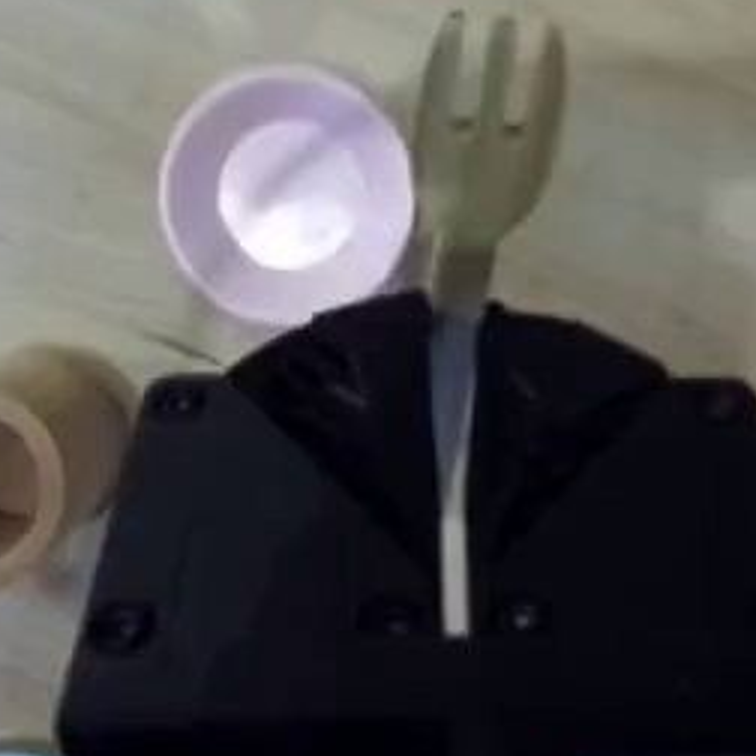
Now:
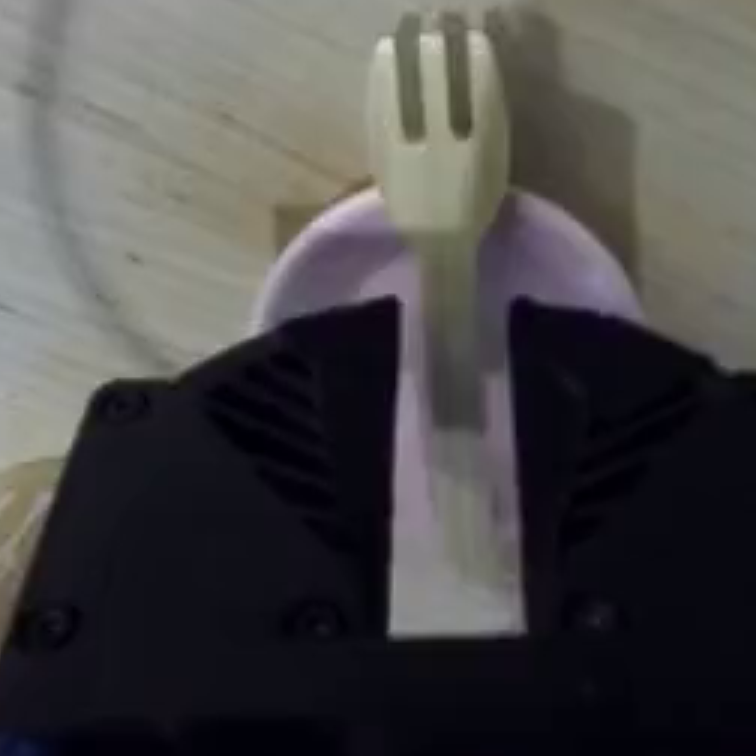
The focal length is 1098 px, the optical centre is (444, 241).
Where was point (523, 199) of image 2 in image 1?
moved
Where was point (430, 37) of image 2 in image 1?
moved
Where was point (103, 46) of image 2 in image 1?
[70, 57]
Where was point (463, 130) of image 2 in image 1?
moved
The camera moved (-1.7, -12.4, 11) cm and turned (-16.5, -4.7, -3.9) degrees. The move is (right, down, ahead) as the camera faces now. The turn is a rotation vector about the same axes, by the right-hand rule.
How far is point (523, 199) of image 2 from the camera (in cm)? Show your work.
Same point in image 1: it moved, so can't triangulate
Depth ~ 20.6 cm
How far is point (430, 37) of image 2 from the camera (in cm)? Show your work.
Same point in image 1: it moved, so can't triangulate
Depth ~ 19.1 cm
